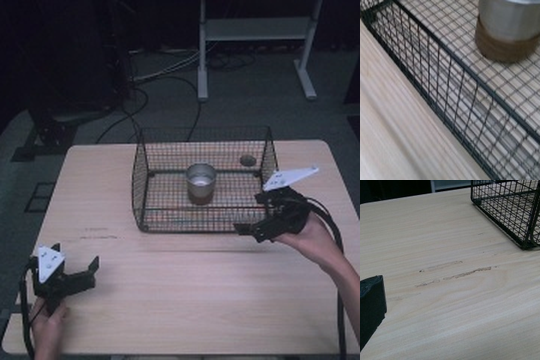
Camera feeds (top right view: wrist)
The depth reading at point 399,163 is 23.9 centimetres.
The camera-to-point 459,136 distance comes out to 25.1 centimetres.
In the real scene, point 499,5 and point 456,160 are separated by 14.2 centimetres, point to point.
